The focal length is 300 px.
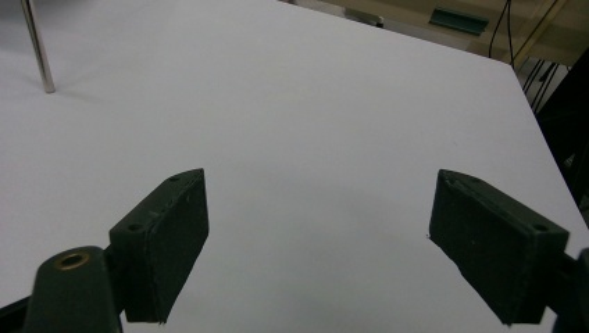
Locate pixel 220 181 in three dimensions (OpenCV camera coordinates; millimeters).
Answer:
(-44, 9, 179)

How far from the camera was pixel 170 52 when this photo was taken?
0.27 metres

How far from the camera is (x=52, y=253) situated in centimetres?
13.5

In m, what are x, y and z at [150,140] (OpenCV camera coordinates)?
(-0.092, -0.016, 0.194)

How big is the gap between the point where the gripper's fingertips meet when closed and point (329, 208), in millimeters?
67

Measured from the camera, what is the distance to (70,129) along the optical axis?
0.19 metres

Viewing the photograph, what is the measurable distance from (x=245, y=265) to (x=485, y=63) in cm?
37.4

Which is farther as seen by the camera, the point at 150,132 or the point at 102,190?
the point at 150,132

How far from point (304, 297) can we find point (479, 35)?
4.698ft

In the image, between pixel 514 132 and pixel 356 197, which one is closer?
pixel 356 197

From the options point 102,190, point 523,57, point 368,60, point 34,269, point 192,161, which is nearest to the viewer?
point 34,269

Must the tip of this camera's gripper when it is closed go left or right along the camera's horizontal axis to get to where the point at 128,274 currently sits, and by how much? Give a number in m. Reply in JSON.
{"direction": "left", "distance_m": 0.044}

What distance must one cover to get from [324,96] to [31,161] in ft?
0.67

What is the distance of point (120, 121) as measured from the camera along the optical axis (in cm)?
20.2

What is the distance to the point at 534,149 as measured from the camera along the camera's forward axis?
0.25m

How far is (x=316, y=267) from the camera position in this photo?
0.15 m

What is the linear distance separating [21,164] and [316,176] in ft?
0.55

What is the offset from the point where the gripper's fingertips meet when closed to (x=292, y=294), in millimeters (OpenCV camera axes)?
(-10, 53, 26)

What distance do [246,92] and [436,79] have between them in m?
0.20

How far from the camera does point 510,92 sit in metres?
0.32

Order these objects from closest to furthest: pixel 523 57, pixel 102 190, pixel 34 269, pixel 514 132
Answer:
1. pixel 34 269
2. pixel 102 190
3. pixel 514 132
4. pixel 523 57

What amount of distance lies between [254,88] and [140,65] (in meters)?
0.10

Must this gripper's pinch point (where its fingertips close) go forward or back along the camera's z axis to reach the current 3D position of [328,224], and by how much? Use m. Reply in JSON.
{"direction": "forward", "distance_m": 0.056}

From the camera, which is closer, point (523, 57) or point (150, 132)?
point (150, 132)

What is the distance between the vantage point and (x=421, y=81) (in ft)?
0.99

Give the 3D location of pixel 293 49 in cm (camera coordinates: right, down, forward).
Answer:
(0.0, -12.1, 31.1)

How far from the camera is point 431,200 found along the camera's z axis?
0.19 m
